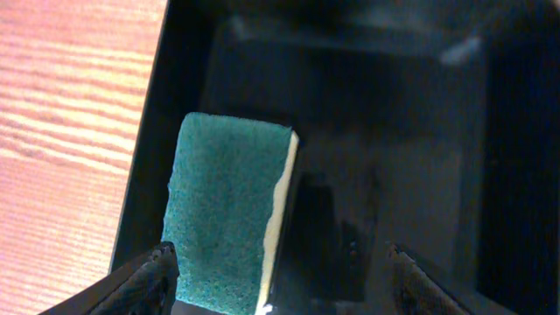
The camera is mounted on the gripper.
[INFO] point (329, 18)/point (136, 201) closer to camera: Point (136, 201)
[INFO] depth to the green sponge @ (229, 210): 4.8 in
[INFO] point (87, 38) range from camera: 7.5 in
[INFO] distance from camera to point (39, 200): 6.9 in
[INFO] point (262, 200) distance to camera: 4.8 in
[INFO] lens-to-point (197, 193) distance: 4.9 in
